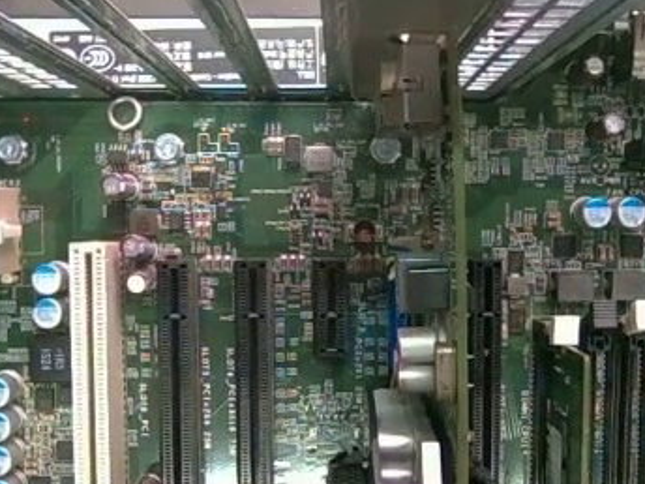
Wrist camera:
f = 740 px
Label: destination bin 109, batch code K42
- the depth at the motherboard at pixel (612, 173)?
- Approx. 0.198 m.
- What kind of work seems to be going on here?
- working inside a computer
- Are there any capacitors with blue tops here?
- yes
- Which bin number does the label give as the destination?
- 109
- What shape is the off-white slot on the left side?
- long and narrow
